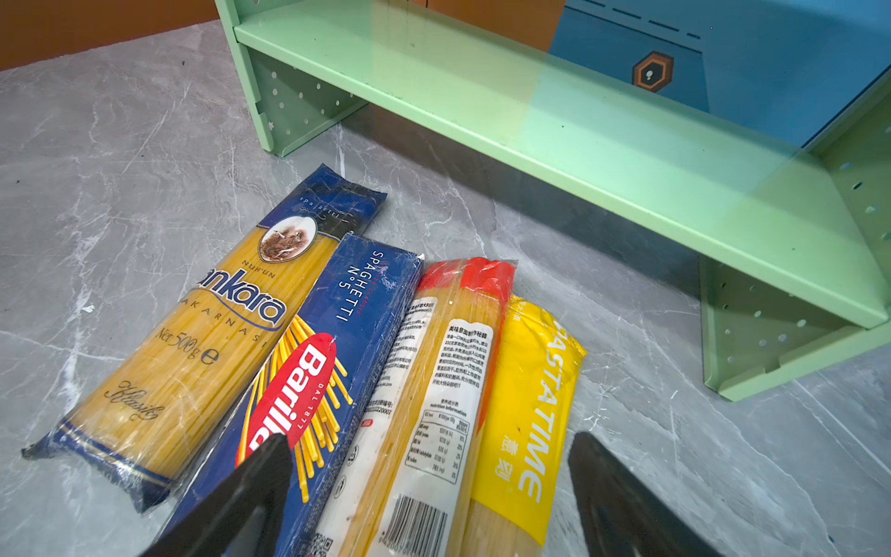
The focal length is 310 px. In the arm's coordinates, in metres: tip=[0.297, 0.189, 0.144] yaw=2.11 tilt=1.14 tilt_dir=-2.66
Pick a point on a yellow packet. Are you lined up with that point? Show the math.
Yellow packet: at (539, 354)
Going straight down, the gripper lands at: (410, 484)
Gap right in the picture: about 0.095 m
Gap up in the picture: about 0.079 m
Picture right, in the arm's axes = (cos(yaw), sin(yaw)) = (cos(2.11), sin(2.11)) = (-0.513, 0.858)
Picture up, in the arm's axes = (-sin(yaw), cos(yaw)) = (-0.858, -0.513)
Move = gap right * picture right + gap up * picture up = 0.095 * (-0.513, 0.858) + 0.079 * (-0.858, -0.513) = (-0.117, 0.041) m
Target = tip + move = (0.297, 0.189) + (-0.117, 0.041) = (0.180, 0.230) m
Length of the move = sqrt((-0.117)^2 + 0.041^2) = 0.124 m
Lined up (within 0.02 m)? 0.124 >= 0.02, so no
